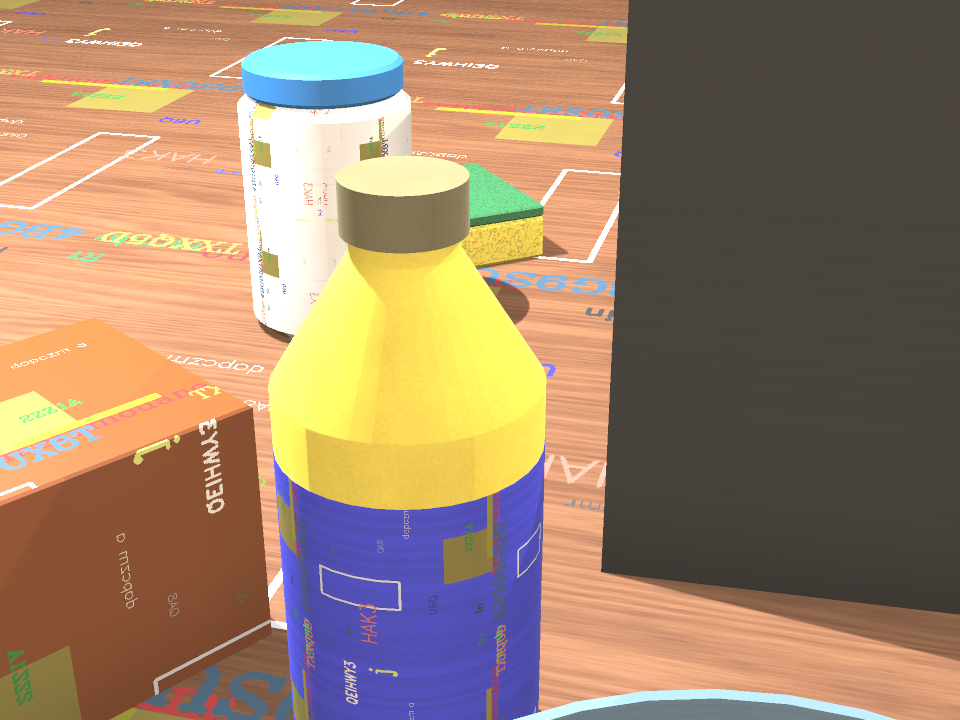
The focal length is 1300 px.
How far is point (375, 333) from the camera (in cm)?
28.6
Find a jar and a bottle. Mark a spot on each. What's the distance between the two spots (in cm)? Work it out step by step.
Jar: at (301, 155), depth ≈ 56.1 cm
Bottle: at (409, 468), depth ≈ 28.6 cm
Gap in the image plane ≈ 12.8 cm
Depth gap = 56.1 − 28.6 = 27.5 cm
Distance = √(gap in the image plane² + depth gap²) = √(12.8² + 27.5²) = 30.3 cm
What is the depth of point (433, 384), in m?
0.28
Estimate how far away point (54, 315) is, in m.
0.64
